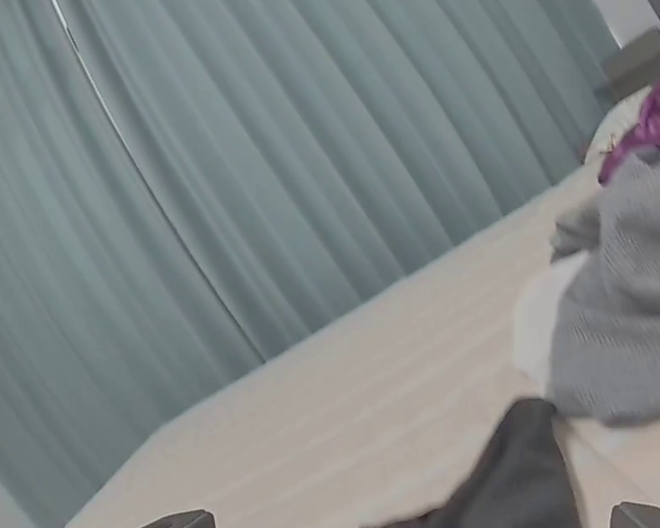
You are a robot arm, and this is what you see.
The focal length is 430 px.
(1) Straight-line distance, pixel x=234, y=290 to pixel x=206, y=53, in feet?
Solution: 2.7 ft
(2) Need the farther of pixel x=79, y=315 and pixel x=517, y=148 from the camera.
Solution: pixel x=79, y=315
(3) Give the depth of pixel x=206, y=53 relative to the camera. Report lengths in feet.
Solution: 4.8 ft
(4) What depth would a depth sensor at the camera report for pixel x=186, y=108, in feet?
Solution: 4.9 ft
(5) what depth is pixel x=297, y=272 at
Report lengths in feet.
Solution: 4.9 ft
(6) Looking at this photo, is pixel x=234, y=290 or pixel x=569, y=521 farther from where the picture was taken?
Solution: pixel x=234, y=290
